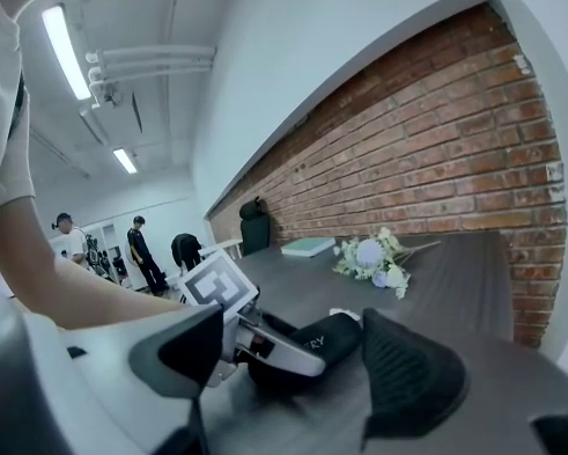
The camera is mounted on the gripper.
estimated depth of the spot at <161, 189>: 4.22 m.
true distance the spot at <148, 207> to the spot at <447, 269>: 5.54 m.
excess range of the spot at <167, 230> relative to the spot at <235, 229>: 1.67 m.
